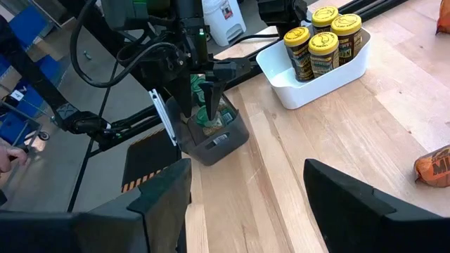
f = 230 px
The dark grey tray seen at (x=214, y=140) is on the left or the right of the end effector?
left
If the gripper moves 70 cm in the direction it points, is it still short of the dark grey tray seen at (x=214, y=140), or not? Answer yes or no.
no
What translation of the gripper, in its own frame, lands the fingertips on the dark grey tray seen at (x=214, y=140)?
3.3 cm left, 12.2 cm down, 30.5 cm forward
